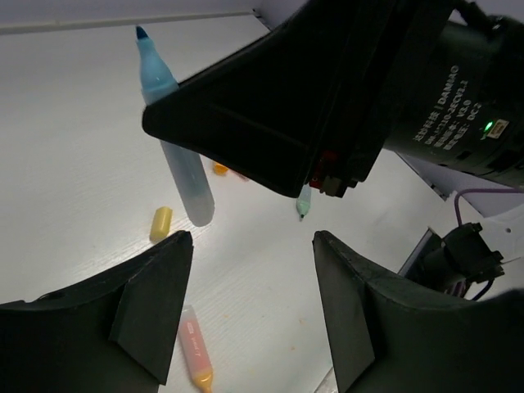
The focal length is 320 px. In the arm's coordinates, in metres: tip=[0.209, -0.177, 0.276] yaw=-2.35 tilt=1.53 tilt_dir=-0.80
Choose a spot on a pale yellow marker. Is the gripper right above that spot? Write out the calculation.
Pale yellow marker: pixel (160, 225)
Going straight down, the gripper lands at: (166, 351)
Gap right in the image ≈ -0.035 m
Gap up in the image ≈ 0.142 m
Image right, in the arm's axes = (cos(yaw), sin(yaw)) = (cos(-2.35), sin(-2.35)) = (-0.703, -0.711)
Image up, in the arm's axes = (-sin(yaw), cos(yaw)) = (0.711, -0.703)
Move = gap right * image right + gap up * image up = -0.035 * (-0.703, -0.711) + 0.142 * (0.711, -0.703) = (0.126, -0.075) m
Goal = tip + move = (0.209, -0.177) + (0.126, -0.075) = (0.335, -0.252) m
Distance to move = sqrt(0.126^2 + (-0.075)^2) = 0.147 m
Lined up (within 0.02 m)? 0.147 >= 0.02, so no
